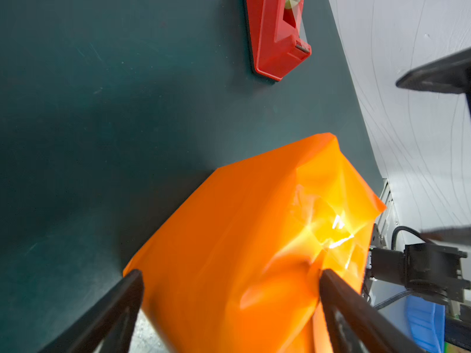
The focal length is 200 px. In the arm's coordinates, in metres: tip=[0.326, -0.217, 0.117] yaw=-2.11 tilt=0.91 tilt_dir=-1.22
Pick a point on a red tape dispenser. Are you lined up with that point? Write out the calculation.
Red tape dispenser: pixel (281, 49)
Spot straight below the gripper: (231, 284)
Gap right in the picture ≈ 0.125 m
Gap up in the picture ≈ 0.225 m
Picture right, in the arm's axes = (cos(yaw), sin(yaw)) = (cos(-2.11), sin(-2.11)) = (-0.513, -0.858)
Picture up, in the arm's axes = (-sin(yaw), cos(yaw)) = (0.858, -0.513)
Move = gap right × picture right + gap up × picture up = 0.125 × (-0.513, -0.858) + 0.225 × (0.858, -0.513) = (0.129, -0.223) m
New position = tip + move = (0.326, -0.217) + (0.129, -0.223) = (0.455, -0.440) m
Distance to move = √(0.129² + (-0.223)²) = 0.258 m
Lined up (within 0.02 m)? 0.258 ≥ 0.02, so no
